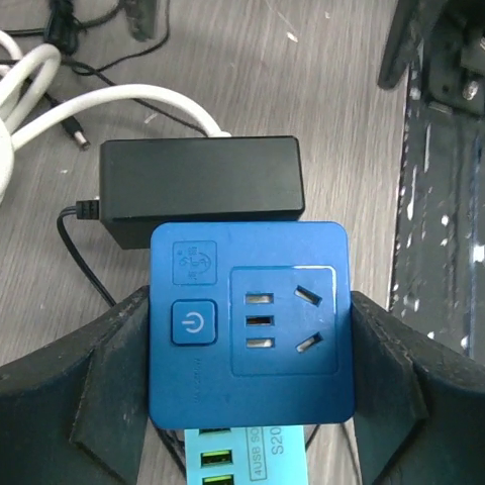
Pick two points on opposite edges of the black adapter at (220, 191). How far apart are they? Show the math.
Real span ≈ 6.8 cm
Edge pixels: (100, 195), (302, 189)
Apparent span = √((302 − 100)² + (195 − 189)²) = 202 px
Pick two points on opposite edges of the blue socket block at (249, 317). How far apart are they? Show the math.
Real span ≈ 5.8 cm
Edge pixels: (248, 222), (251, 425)
Apparent span = √((251 − 248)² + (425 − 222)²) = 203 px
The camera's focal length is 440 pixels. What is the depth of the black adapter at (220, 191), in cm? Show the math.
Distance = focal length × real span ÷ apparent span = 440 × 6.8 ÷ 202 = 14.8 cm
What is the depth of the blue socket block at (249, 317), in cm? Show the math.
Distance = focal length × real span ÷ apparent span = 440 × 5.8 ÷ 203 = 12.6 cm
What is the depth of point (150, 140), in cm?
15.1
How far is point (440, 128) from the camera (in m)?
0.33
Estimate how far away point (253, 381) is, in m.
0.12
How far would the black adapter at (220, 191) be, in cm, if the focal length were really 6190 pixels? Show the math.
Distance = focal length × real span ÷ apparent span = 6190 × 6.8 ÷ 202 = 208.4 cm
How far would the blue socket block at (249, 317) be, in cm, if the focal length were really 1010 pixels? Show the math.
Distance = focal length × real span ÷ apparent span = 1010 × 5.8 ÷ 203 = 28.9 cm
